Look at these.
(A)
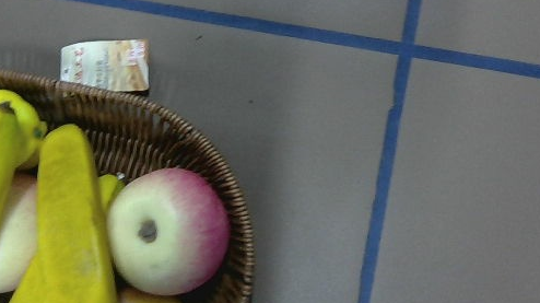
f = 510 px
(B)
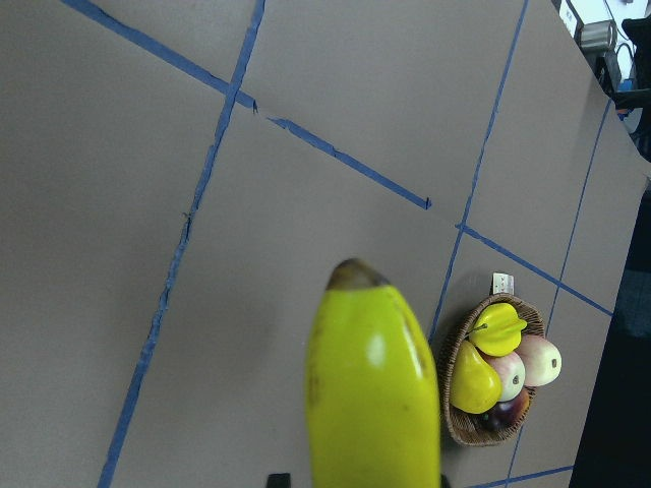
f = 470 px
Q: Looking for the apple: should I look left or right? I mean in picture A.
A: left
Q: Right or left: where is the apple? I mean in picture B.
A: right
